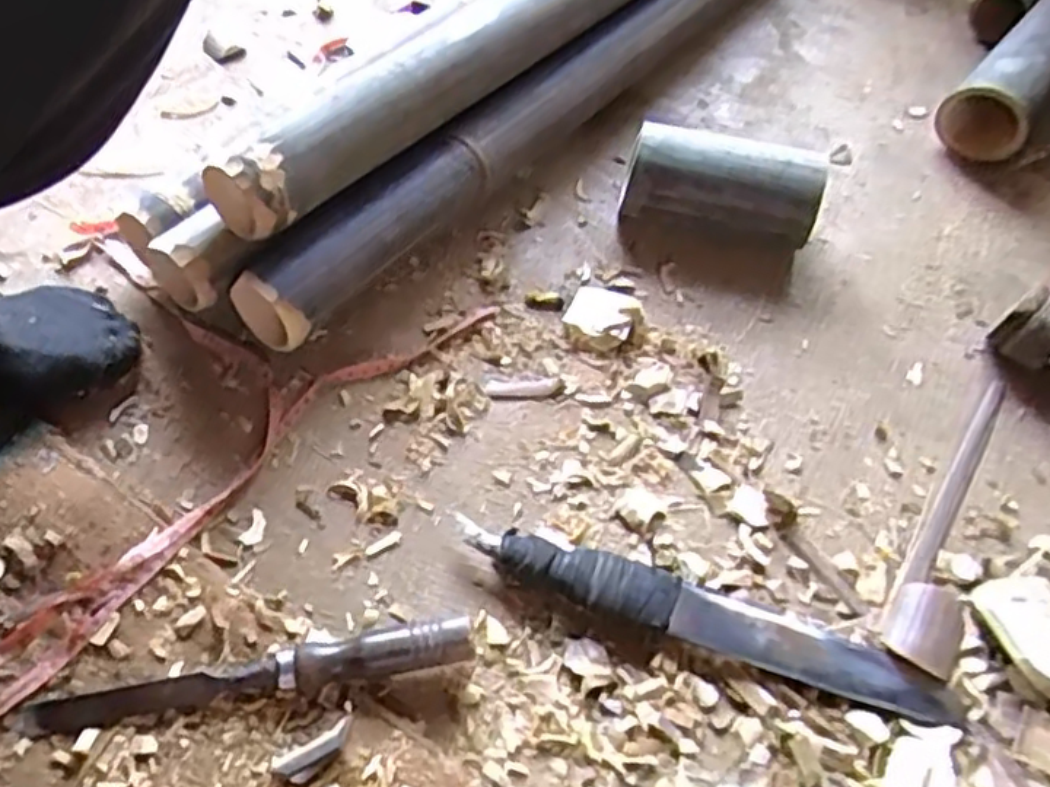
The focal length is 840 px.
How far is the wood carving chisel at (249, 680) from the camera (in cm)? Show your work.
Endpoints: (21, 724), (473, 637)
Real size ≈ 25.2 cm
Size in pixels = √((473 − 21)² + (724 − 637)²) = 460 px
Distance from the camera = focal length × real size ÷ size in pixels = 840 × 25.2 ÷ 460 = 46.0 cm
